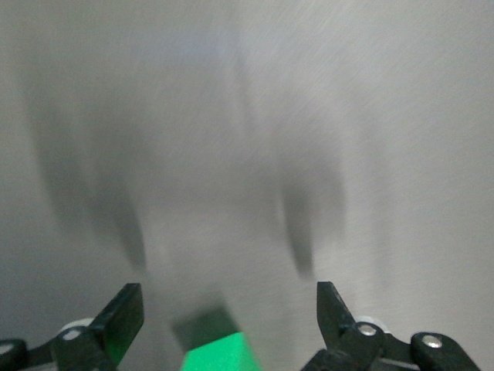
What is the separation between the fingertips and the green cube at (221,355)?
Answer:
The separation between the fingertips and the green cube at (221,355) measures 3.2cm.
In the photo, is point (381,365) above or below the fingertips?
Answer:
In the photo, point (381,365) is below the fingertips.
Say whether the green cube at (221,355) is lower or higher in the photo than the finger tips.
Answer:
The green cube at (221,355) is lower in the photo.
